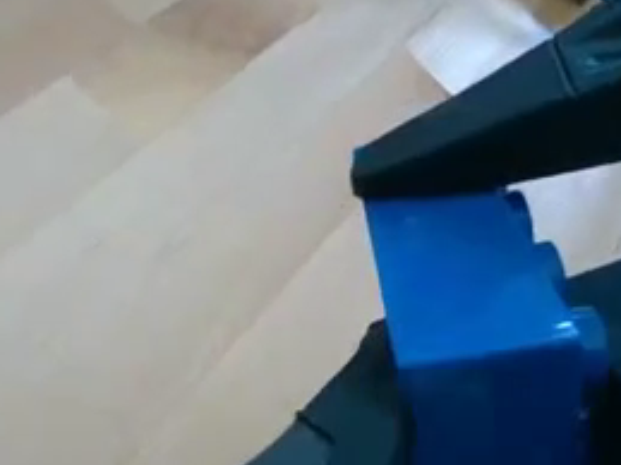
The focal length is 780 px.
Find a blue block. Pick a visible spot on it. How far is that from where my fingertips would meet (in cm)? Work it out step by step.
Where the fingertips would meet: pixel (496, 369), depth: about 11.0 cm
Blue block: pixel (499, 348), depth: about 8.5 cm
Ahead = object depth - fingertip depth = 8.5 - 11.0 = -2.5 cm
Right of the fingertips: about -0.2 cm
Down from the fingertips: about -0.6 cm
Distance = sqrt(ahead^2 + right^2 + down^2) = sqrt((-2.5)^2 + (-0.2)^2 + (-0.6)^2) = 2.6 cm
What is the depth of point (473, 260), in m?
0.10
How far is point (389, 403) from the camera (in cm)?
8.1
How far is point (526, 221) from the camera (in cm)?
10.9
